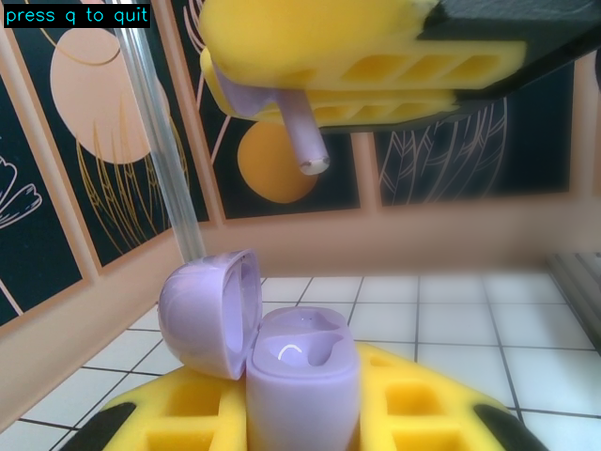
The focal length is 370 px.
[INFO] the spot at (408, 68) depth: 73 millimetres
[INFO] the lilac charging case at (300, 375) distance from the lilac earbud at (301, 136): 43 millimetres
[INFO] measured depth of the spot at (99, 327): 649 millimetres
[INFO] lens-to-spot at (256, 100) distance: 74 millimetres
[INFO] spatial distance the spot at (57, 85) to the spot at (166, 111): 217 millimetres
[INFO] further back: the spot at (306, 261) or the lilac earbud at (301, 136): the spot at (306, 261)
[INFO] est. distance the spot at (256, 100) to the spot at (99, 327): 699 millimetres
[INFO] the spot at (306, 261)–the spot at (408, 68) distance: 742 millimetres
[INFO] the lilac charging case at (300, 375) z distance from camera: 58 millimetres
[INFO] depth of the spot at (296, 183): 759 millimetres
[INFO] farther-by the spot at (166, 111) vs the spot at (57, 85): 184 millimetres
